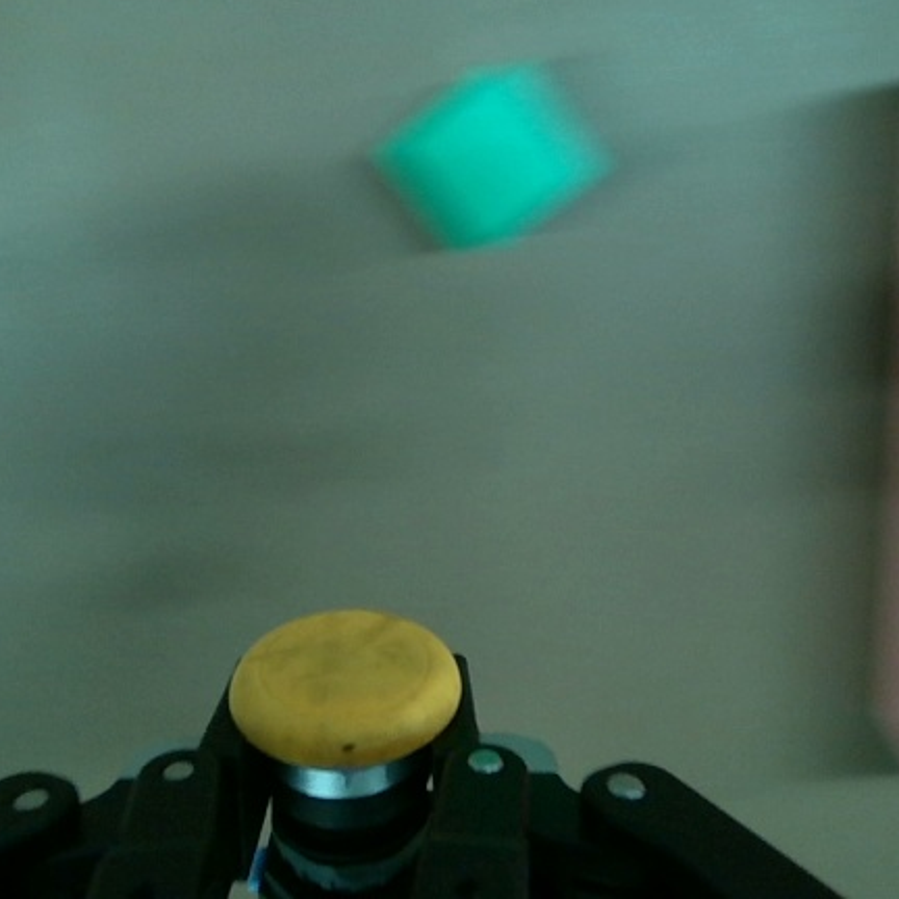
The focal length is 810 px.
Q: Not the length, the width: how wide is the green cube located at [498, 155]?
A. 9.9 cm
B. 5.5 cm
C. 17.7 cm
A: B
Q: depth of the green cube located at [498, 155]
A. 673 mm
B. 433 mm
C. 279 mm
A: C
